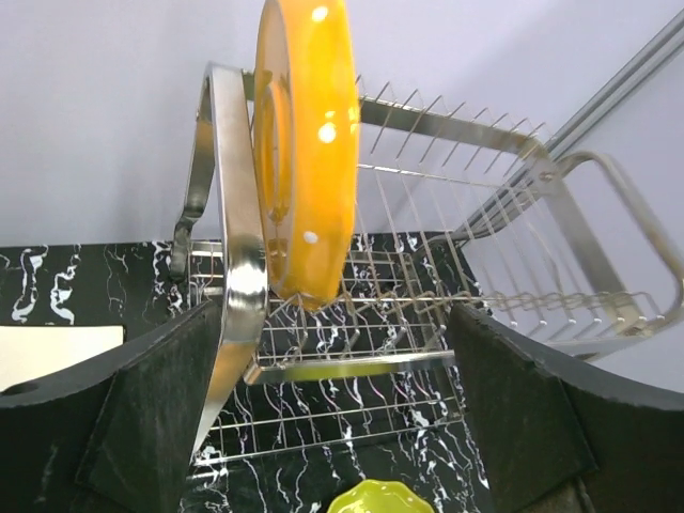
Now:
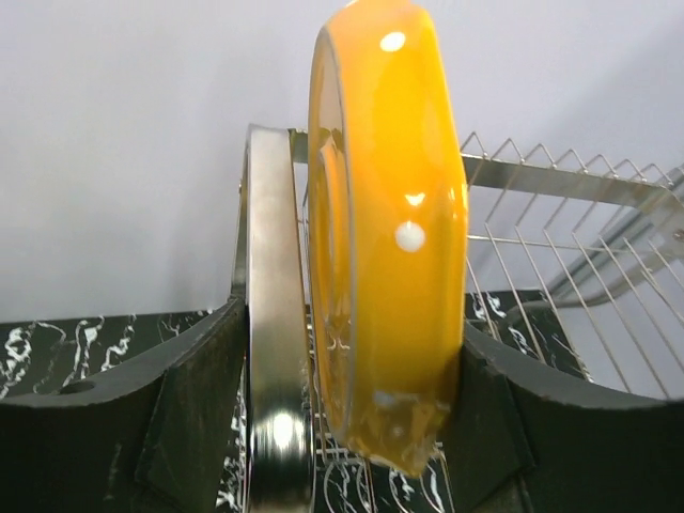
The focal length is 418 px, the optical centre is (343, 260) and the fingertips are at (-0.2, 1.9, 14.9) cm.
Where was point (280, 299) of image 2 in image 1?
[242, 185]
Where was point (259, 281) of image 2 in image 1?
[226, 173]
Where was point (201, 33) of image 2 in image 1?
out of view
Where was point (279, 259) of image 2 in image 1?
[239, 160]
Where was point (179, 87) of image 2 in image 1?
[134, 27]
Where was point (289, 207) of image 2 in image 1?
[245, 126]
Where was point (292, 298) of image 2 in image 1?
[250, 186]
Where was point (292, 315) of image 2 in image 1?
[251, 196]
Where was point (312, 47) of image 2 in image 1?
[261, 8]
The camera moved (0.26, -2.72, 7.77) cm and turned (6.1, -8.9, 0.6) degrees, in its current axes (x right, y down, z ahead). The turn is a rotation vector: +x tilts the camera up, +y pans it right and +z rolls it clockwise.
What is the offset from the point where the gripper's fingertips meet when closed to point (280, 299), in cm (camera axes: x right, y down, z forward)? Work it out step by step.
In image 1: (242, 185)
Lens distortion: small
With the camera's turn undone = (242, 185) rotated by (-6.1, 8.9, -0.6) degrees = (309, 232)
Shift in y = 232 - 299 = -67 px
Pixels from centre = 232 - 260 = -28 px
Depth = (focal length × move down - pixels from centre × move ahead) / shift = (418 × (-2.72) - (-28) × 7.77) / (-67) = (-1136.96 - (-217.56)) / (-67) = -919.4 / (-67) = 13.7 cm
Right of the camera = (x - centre x) × depth / focal length = (280 - 343) × 13.7 / 418 = -2.1 cm
Down from the camera = (y - centre y) × depth / focal length = (299 - 260) × 13.7 / 418 = 1.3 cm
Offset = (right, down, depth) - fingertips = (-2.1, 1.3, 13.7) - (-0.2, 1.9, 14.9) = (-1.9, -0.6, -1.2) cm
Between the fingers? maybe
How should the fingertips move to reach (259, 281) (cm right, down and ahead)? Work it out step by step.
In image 1: (226, 173)
Lens distortion: small
With the camera's turn undone = (226, 173) rotated by (-6.1, 8.9, -0.6) degrees = (294, 221)
Shift in y = 221 - 281 = -60 px
Pixels from centre = 221 - 260 = -39 px
Depth = (focal length × move down - pixels from centre × move ahead) / shift = (418 × (-2.72) - (-39) × 7.77) / (-60) = (-1136.96 - (-303.03)) / (-60) = -833.93 / (-60) = 13.9 cm
Right of the camera = (x - centre x) × depth / focal length = (259 - 343) × 13.9 / 418 = -2.8 cm
Down from the camera = (y - centre y) × depth / focal length = (281 - 260) × 13.9 / 418 = 0.7 cm
Offset = (right, down, depth) - fingertips = (-2.8, 0.7, 13.9) - (-0.2, 1.9, 14.9) = (-2.6, -1.2, -1.0) cm
Between the fingers? maybe
